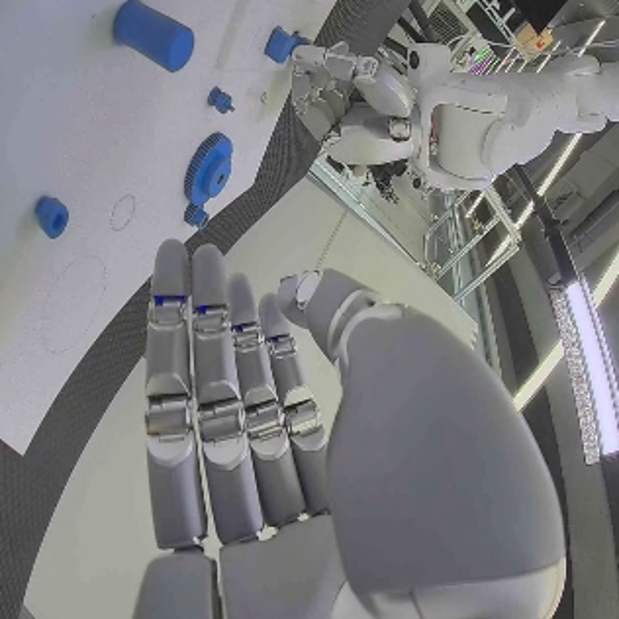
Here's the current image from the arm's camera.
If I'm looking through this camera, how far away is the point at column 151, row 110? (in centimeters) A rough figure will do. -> Around 15 centimeters.
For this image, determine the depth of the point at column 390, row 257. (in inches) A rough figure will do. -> Around 51 inches.
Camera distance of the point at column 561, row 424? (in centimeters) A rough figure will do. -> Around 128 centimeters.
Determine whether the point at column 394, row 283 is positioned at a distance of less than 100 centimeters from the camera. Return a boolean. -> False
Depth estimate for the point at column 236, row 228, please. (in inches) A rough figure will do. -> Around 21 inches.
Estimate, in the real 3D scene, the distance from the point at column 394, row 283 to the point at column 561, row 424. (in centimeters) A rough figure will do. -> Around 162 centimeters.
